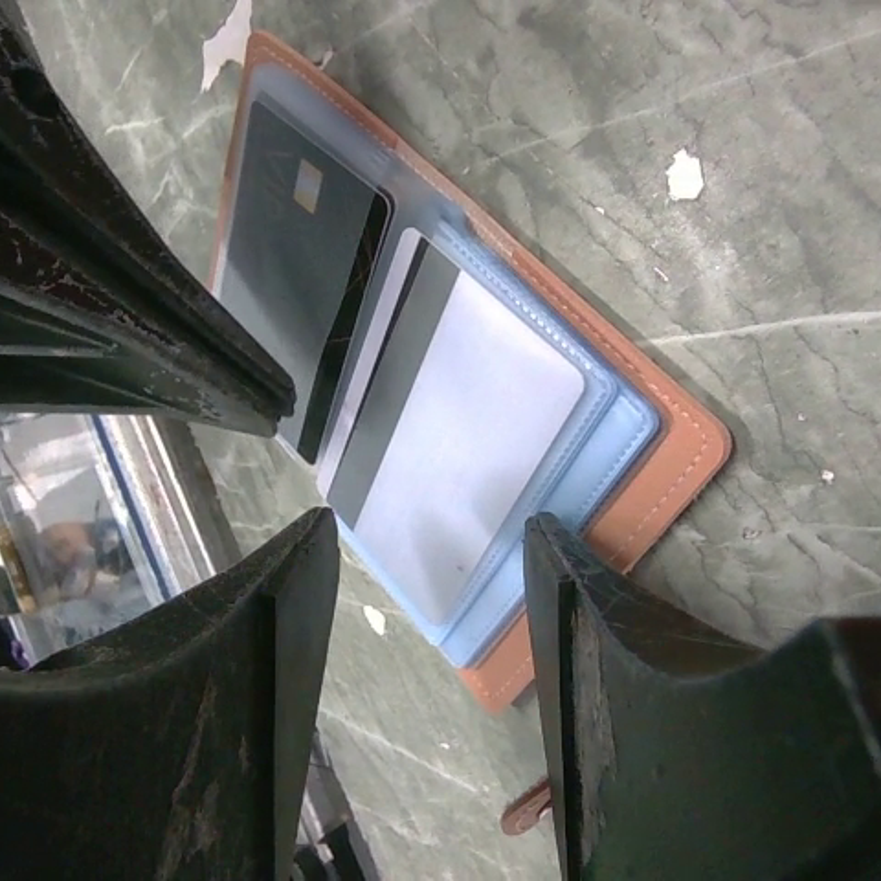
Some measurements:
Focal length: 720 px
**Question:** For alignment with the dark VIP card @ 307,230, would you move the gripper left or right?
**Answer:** left

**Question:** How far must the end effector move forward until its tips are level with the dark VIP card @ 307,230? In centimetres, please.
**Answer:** about 7.4 cm

